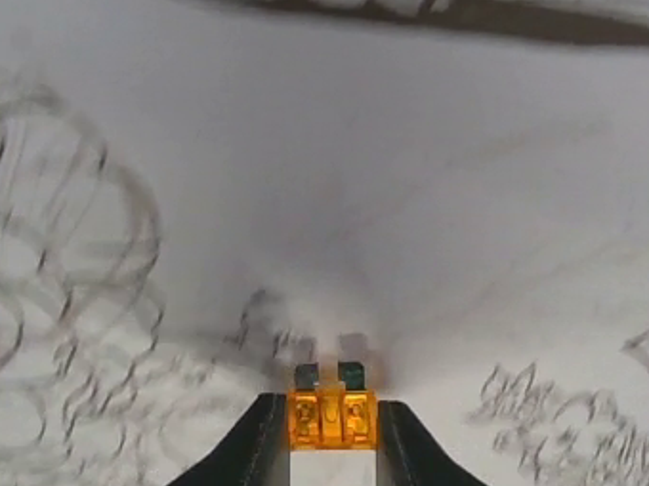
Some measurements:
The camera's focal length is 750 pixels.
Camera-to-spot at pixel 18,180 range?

130mm

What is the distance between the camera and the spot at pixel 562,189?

139mm

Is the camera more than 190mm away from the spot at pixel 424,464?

nope

